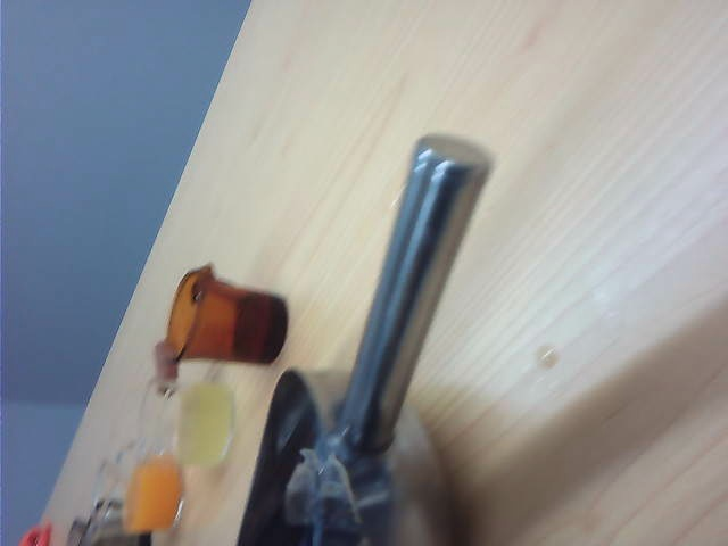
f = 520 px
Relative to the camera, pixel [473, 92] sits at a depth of 9.4 inches.
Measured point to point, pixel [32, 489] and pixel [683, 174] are 98.3 inches apart.
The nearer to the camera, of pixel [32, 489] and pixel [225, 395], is pixel [225, 395].
